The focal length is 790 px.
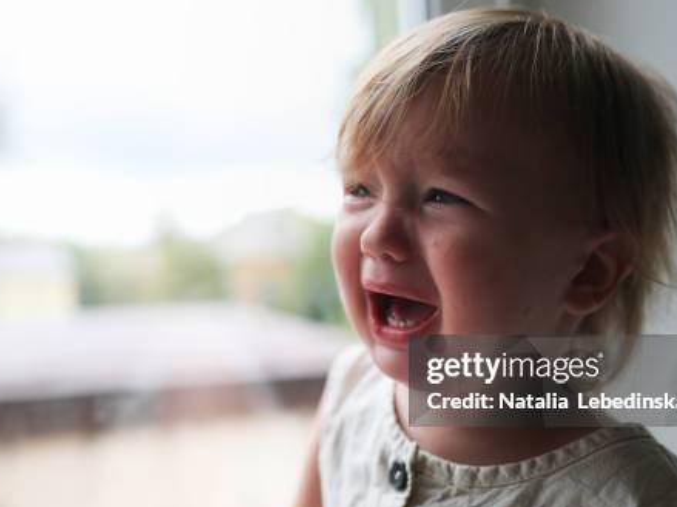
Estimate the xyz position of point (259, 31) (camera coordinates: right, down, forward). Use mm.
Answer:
(-67, -190, 683)

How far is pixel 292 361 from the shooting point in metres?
0.85

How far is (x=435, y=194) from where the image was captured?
1.61 ft

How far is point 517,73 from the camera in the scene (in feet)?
1.58

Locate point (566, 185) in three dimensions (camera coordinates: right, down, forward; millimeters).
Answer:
(136, -40, 476)

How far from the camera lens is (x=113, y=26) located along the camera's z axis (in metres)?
0.65

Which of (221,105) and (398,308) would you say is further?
(221,105)

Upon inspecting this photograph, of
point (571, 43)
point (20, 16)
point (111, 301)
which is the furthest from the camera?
point (111, 301)

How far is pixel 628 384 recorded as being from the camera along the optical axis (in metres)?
0.49

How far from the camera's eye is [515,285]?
1.61 feet

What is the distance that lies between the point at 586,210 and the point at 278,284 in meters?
0.38

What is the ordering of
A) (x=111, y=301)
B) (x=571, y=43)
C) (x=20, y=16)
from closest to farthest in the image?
(x=571, y=43)
(x=20, y=16)
(x=111, y=301)

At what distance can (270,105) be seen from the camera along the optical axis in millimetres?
708

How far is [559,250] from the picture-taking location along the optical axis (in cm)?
49

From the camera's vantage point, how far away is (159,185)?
704 mm

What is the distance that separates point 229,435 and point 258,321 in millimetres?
142

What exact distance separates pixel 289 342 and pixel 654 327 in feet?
1.36

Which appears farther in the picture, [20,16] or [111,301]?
[111,301]

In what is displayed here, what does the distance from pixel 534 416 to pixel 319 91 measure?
35 centimetres

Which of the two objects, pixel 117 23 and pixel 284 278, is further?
pixel 284 278

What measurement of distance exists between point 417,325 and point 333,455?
0.17 m

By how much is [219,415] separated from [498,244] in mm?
471

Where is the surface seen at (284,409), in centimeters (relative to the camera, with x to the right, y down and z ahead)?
(-6, 17, 86)
